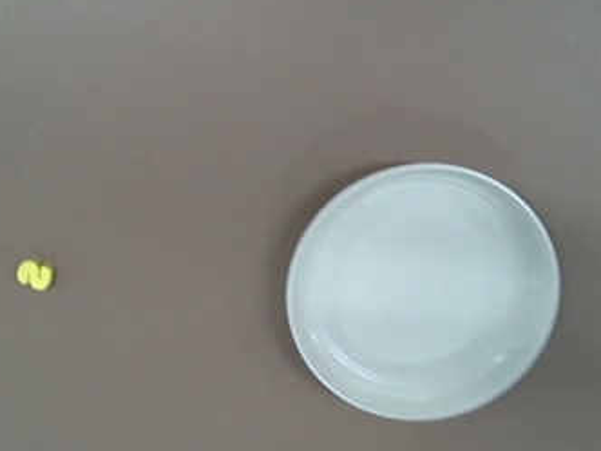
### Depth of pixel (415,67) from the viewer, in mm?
~501 millimeters

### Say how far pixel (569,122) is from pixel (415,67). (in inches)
~4.7 inches

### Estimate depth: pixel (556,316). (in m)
~0.549 meters

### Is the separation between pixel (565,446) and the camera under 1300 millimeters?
Yes

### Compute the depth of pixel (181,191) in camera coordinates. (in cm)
~51.8 centimeters

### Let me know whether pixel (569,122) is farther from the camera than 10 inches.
Yes

